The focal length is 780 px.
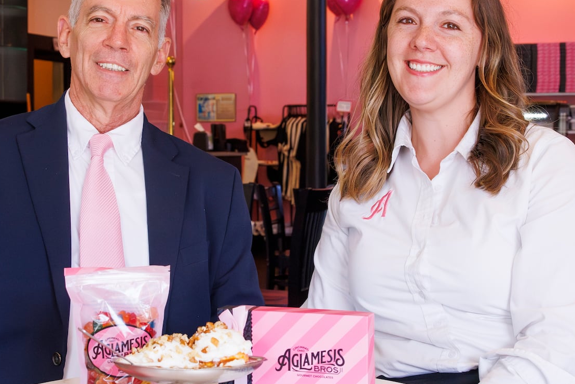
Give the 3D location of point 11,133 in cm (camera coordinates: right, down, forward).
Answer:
(-60, -13, 168)

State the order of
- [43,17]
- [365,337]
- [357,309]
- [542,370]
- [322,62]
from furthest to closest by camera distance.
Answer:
[43,17]
[322,62]
[357,309]
[542,370]
[365,337]

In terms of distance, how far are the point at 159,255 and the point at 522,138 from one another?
810mm

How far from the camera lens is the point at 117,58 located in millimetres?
1779

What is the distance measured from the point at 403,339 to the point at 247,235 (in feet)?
1.42

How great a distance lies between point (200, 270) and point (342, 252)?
36cm

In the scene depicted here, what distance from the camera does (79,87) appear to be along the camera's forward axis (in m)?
1.80

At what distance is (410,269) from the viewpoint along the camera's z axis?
166 cm

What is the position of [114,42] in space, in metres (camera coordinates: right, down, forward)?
(-0.40, -0.34, 1.78)

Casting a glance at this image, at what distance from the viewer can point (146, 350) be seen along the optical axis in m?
1.03

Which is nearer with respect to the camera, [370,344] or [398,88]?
[370,344]

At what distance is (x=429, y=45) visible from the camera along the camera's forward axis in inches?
69.1

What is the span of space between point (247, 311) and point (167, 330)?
20.3 inches

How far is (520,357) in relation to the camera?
1.48m

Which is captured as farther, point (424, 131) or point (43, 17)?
point (43, 17)

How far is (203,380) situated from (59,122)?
0.92 m

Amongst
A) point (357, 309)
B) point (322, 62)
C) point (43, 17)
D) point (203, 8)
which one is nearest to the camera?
point (357, 309)

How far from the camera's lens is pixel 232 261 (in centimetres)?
180

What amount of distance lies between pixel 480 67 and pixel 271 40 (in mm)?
8750

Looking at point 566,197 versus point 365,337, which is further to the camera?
point 566,197

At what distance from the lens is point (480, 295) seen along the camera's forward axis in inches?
62.8

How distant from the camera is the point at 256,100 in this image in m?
10.5

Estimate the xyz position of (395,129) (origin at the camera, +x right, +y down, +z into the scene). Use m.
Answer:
(0.27, -0.16, 1.97)
